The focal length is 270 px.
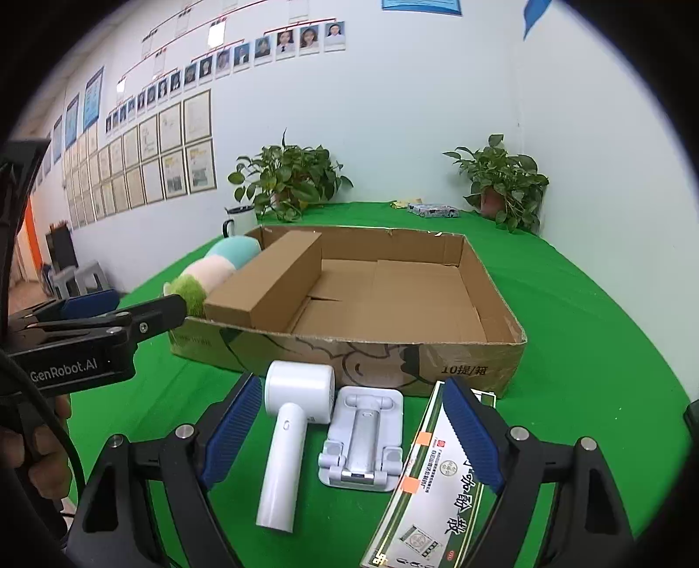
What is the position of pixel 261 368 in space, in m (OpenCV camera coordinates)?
(-0.100, 0.073, 0.276)

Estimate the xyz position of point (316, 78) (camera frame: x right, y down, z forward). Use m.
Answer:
(-0.179, -1.111, 0.991)

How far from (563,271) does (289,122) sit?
135.4cm

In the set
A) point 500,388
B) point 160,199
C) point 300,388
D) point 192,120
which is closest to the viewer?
point 300,388

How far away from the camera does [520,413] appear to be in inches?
9.08

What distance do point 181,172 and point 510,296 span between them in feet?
6.041

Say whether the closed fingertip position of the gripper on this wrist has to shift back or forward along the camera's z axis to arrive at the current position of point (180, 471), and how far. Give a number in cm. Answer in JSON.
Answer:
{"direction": "back", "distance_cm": 7.8}

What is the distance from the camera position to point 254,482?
0.582 feet

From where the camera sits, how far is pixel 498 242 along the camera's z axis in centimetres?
76.2

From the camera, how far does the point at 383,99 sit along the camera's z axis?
101.6 centimetres

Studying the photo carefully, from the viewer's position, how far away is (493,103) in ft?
2.979

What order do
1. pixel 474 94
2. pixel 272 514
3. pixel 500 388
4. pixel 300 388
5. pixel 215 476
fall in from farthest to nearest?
pixel 474 94, pixel 500 388, pixel 300 388, pixel 272 514, pixel 215 476

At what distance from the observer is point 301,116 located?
1.108 metres

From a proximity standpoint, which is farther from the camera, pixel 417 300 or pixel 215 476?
pixel 417 300

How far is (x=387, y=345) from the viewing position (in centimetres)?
23.0

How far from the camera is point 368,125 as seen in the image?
3.605ft

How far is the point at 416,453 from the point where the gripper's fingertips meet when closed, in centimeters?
9.9

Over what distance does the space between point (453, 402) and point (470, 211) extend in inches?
51.43

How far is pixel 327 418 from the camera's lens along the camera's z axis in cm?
21.1

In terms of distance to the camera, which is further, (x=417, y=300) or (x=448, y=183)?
(x=448, y=183)

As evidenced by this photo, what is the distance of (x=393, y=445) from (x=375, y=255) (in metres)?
0.429

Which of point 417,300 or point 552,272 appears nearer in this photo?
point 417,300

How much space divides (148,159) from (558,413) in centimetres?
228.6

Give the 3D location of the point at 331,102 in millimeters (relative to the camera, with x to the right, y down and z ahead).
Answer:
(-104, -977, 1056)

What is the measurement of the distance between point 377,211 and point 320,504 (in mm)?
1075

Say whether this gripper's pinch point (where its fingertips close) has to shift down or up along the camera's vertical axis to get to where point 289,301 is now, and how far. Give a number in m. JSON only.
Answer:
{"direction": "up", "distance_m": 0.036}

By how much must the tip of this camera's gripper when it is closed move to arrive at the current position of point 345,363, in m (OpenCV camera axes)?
(-0.008, 0.022, 0.120)
